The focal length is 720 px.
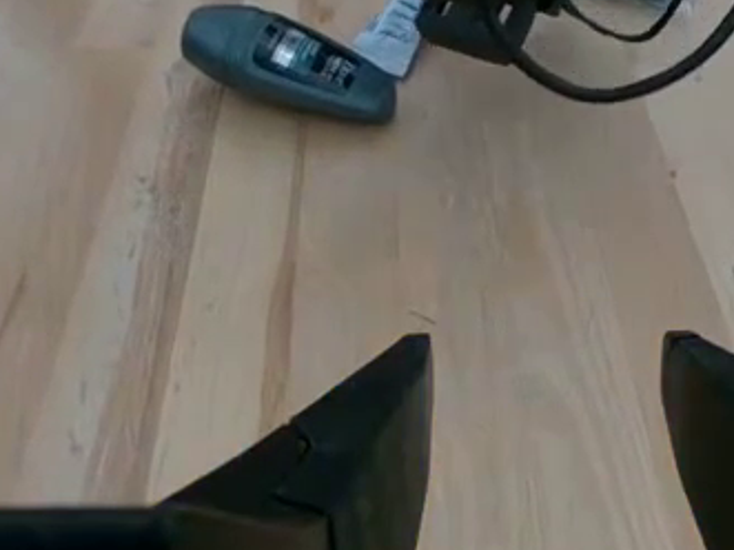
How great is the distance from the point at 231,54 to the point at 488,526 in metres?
0.259

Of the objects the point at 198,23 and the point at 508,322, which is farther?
the point at 198,23

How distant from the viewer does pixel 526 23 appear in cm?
33.5

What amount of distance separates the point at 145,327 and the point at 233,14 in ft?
0.557

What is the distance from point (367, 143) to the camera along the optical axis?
1.234ft

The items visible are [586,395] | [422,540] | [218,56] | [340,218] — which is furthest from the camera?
[218,56]

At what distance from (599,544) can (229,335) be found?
0.167 meters

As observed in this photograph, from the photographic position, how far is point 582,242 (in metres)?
0.325

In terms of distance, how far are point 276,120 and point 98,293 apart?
12.8cm

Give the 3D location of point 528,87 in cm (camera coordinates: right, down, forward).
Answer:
(9.2, -10.6, 39.6)

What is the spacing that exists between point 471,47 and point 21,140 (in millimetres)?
235

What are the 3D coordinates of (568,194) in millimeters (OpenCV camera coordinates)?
(100, -40, 344)

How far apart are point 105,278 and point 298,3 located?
0.225 meters

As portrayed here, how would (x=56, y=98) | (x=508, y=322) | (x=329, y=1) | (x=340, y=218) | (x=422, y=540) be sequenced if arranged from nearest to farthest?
1. (x=422, y=540)
2. (x=508, y=322)
3. (x=340, y=218)
4. (x=56, y=98)
5. (x=329, y=1)

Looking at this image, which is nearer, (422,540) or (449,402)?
(422,540)

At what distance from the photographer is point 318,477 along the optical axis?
6.5 cm

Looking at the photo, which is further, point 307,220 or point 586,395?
point 307,220

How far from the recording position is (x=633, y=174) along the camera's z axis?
0.349 metres

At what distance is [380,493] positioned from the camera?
0.074m

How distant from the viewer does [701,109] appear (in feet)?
1.230

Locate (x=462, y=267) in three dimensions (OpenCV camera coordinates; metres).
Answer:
(0.044, -0.004, 0.323)

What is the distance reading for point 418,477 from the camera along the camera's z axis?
9.3cm

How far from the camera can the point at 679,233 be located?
1.063 ft
